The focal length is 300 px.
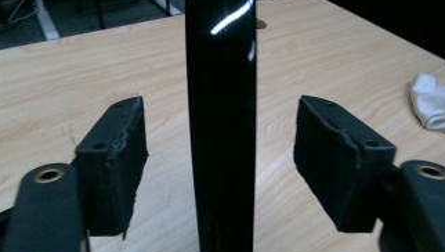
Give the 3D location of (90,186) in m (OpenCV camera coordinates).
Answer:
(-0.034, 0.016, 0.075)

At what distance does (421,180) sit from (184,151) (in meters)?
0.279

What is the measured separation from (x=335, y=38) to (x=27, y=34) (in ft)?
5.471

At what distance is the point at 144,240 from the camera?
25.6cm

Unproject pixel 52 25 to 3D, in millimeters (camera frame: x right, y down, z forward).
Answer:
(-971, -576, 1642)

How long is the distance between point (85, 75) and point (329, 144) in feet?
1.287

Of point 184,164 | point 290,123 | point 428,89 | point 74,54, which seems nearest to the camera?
point 184,164

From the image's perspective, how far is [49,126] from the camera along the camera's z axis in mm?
330

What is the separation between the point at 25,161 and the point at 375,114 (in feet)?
1.457

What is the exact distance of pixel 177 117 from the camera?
37.3cm

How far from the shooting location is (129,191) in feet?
0.280

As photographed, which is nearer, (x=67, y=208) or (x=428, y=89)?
(x=67, y=208)

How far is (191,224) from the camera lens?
0.274 metres

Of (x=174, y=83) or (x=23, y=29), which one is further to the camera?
(x=23, y=29)

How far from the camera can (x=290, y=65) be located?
0.495 meters

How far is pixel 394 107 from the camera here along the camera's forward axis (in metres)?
0.454

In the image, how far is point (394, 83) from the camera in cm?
50.3

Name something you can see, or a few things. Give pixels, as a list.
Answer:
- black plate (219, 100)
